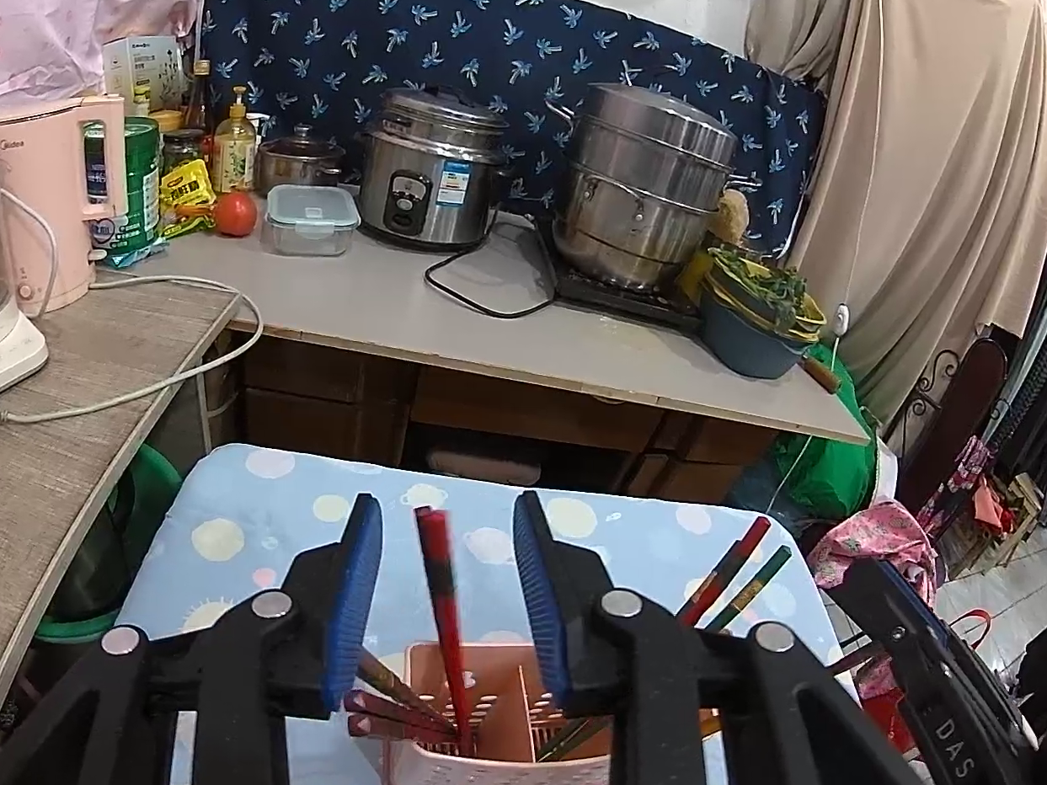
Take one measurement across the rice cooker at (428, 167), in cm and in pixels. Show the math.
Actual size ≈ 23.0 cm
Opposite edges: (365, 161), (498, 175)
Apparent size = √((498 − 365)² + (175 − 161)²) = 134 px
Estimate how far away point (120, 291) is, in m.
0.564
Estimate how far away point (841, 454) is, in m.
0.840
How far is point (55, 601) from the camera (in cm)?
42.0
